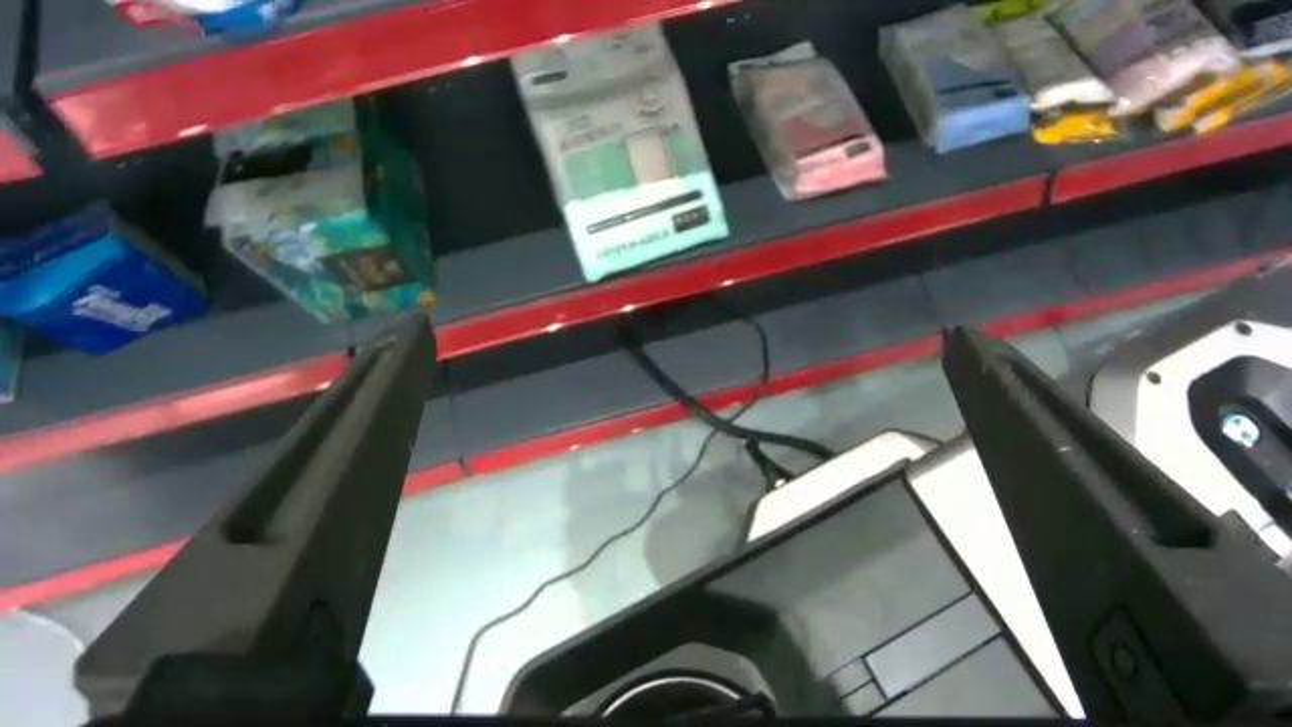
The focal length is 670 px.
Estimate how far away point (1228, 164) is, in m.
1.21
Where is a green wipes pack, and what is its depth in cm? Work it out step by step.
Position in the image: (602, 89)
Edge pixels: (550, 171), (695, 121)
Size in the image = sqrt((695 - 550)^2 + (171 - 121)^2) = 153 px
Real size ≈ 16.7 cm
Depth = focal length * real size / size in the image = 670 * 16.7 / 153 = 73.1 cm
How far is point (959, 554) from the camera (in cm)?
29.0
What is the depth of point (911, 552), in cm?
29.3
